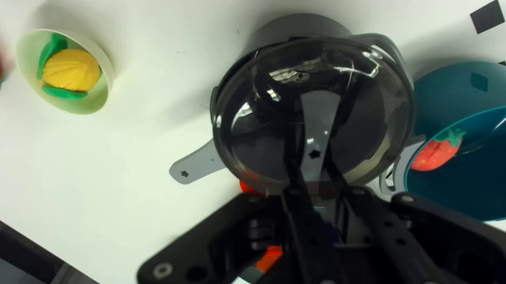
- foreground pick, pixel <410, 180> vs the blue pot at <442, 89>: blue pot at <442, 89>
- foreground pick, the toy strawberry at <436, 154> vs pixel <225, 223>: pixel <225, 223>
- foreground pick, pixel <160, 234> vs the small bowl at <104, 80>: small bowl at <104, 80>
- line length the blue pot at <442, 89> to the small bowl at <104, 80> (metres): 0.283
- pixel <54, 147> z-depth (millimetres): 375
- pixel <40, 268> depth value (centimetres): 224.0
